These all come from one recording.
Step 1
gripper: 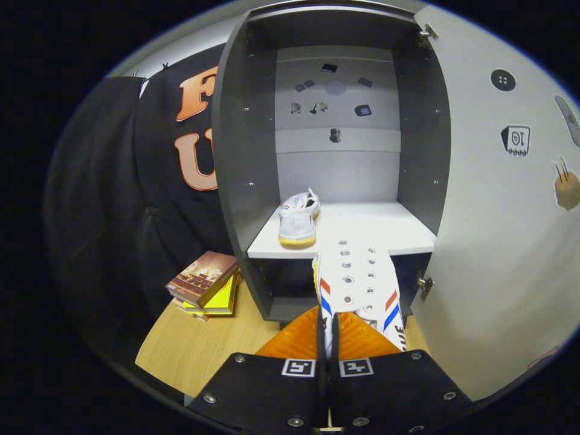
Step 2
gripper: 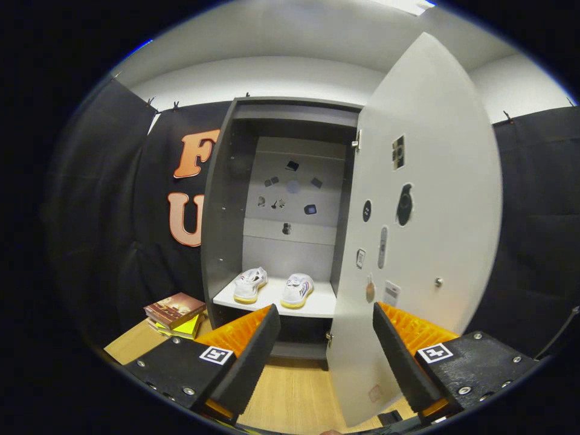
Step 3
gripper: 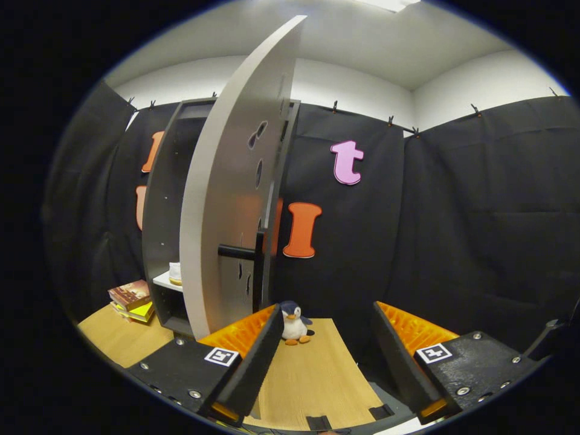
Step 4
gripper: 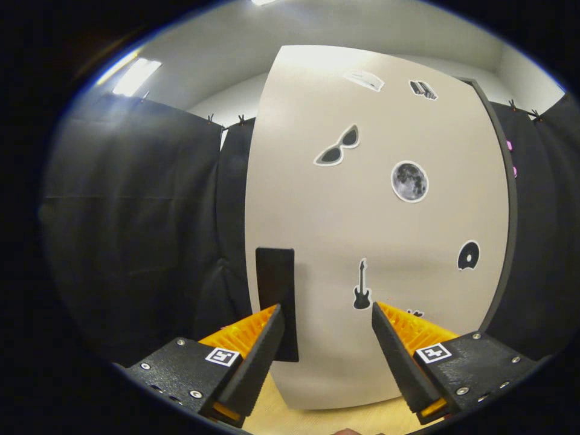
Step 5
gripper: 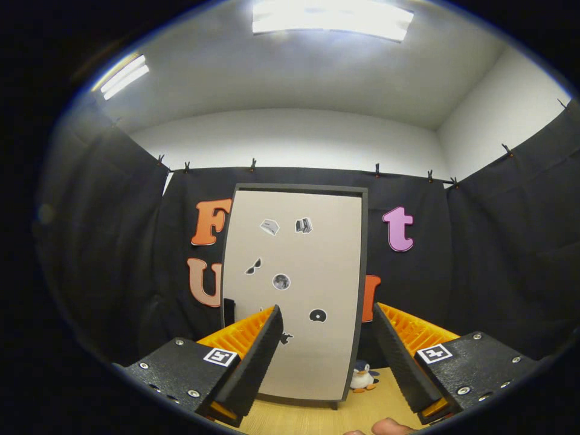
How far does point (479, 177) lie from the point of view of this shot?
723 mm.
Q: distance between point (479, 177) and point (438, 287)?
782 mm.
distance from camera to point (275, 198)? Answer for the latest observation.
544 mm.
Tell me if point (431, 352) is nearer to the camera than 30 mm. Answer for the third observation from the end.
No.
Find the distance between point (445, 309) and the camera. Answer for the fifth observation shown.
732 mm.
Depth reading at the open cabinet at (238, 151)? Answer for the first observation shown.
313 mm.
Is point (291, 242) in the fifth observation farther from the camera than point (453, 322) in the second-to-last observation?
Yes.
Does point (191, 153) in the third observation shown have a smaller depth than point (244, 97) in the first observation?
No.
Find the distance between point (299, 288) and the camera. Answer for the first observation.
465 mm.
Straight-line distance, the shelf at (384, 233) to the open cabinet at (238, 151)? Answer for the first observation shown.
320 mm.
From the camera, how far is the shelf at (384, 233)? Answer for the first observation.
353 mm.
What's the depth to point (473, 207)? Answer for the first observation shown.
176 mm.
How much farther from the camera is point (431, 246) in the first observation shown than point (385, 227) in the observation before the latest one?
116 mm.
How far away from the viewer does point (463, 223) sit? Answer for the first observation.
199 mm.
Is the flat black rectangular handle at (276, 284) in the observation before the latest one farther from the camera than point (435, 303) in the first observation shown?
No.
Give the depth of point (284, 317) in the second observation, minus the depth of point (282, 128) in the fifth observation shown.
-990 mm.
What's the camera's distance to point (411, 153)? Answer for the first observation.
378 mm.
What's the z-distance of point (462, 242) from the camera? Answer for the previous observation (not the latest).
156 mm.
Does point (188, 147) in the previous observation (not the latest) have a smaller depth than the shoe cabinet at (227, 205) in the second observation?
No.
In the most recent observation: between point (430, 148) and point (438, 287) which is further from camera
Point (430, 148).
